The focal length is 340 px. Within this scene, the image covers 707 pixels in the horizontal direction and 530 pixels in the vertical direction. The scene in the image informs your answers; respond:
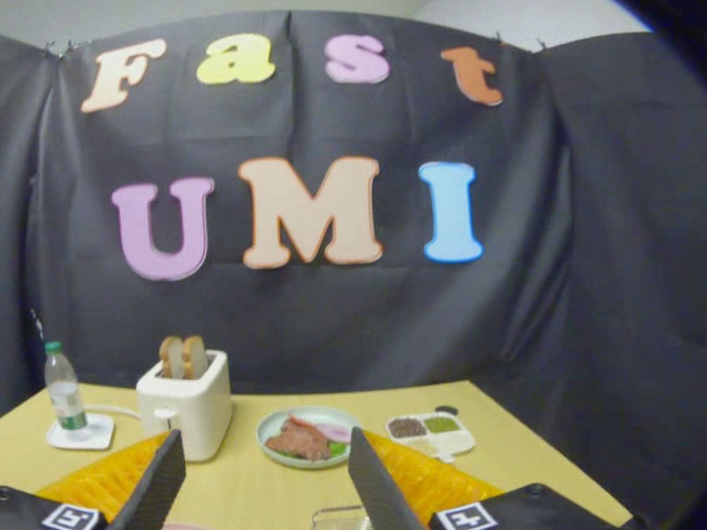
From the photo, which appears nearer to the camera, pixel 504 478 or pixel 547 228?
pixel 504 478

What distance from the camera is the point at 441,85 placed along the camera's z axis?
904 mm

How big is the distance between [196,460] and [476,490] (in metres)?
0.544

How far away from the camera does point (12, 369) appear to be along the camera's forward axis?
58.7 centimetres

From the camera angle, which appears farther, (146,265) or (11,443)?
(146,265)

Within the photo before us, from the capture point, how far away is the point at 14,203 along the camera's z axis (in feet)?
2.063

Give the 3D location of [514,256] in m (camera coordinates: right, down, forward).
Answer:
(0.449, -0.039, 0.880)

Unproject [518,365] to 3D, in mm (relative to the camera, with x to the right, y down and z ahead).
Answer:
(491, 307, 877)

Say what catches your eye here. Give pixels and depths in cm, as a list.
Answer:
- light yellow-tan worktop (270,497): 38.4 cm
- bottle (63,390): 40.1 cm
- toaster (184,401): 43.0 cm

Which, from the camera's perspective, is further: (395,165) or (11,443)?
(395,165)

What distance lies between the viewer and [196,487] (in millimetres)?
376

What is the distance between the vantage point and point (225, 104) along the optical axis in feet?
2.644

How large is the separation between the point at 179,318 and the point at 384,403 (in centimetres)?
56.8

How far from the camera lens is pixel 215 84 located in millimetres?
800

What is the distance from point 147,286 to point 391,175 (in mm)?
718

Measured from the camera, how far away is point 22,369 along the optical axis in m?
0.626

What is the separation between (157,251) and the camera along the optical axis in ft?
2.544

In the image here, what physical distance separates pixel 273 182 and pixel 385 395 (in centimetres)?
66.8
